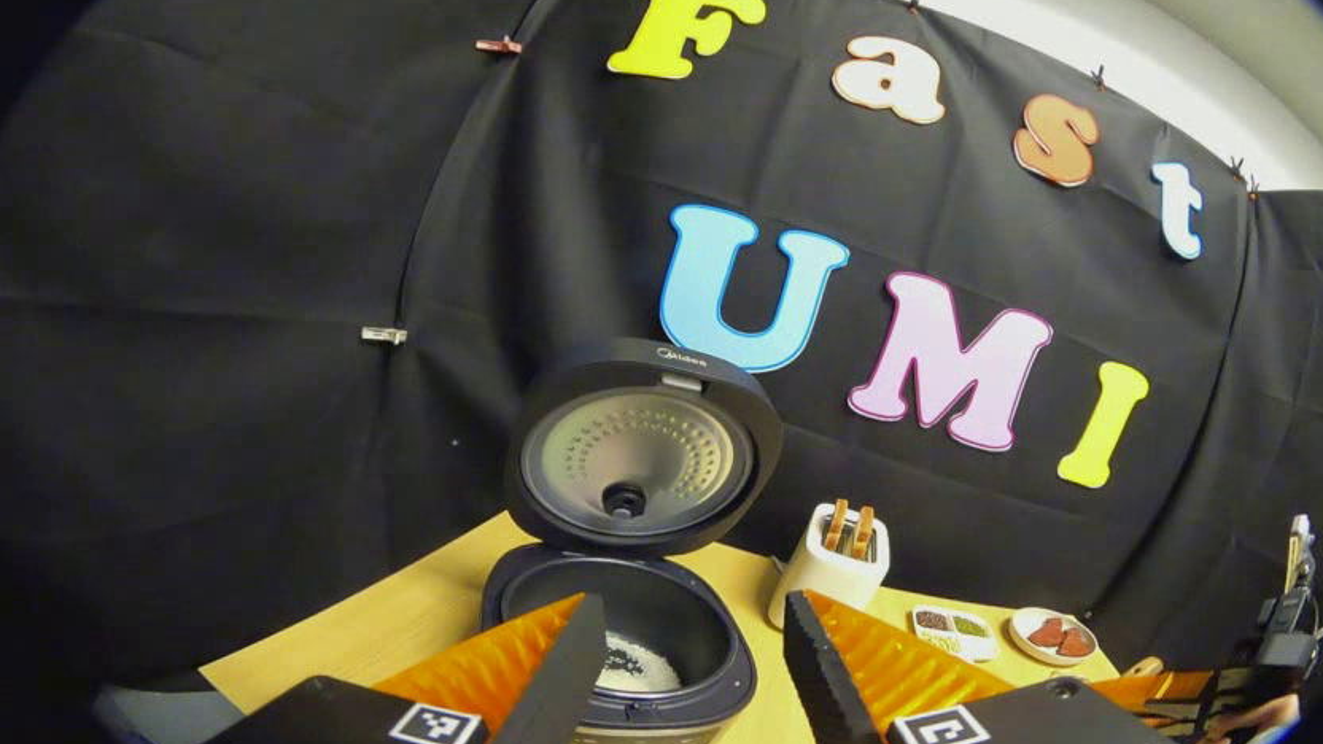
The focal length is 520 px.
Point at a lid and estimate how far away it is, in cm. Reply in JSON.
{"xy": [646, 436], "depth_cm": 42.1}
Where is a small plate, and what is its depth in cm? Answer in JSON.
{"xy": [1028, 619], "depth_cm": 72.0}
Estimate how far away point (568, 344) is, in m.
0.935
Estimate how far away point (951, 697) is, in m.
0.074
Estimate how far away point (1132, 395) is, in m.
0.819
